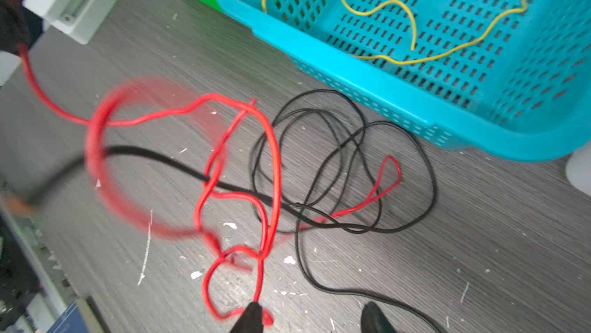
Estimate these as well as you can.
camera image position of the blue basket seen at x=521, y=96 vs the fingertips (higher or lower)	higher
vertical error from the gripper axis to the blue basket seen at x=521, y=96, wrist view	up 0.063 m
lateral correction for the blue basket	right
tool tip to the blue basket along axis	0.106 m
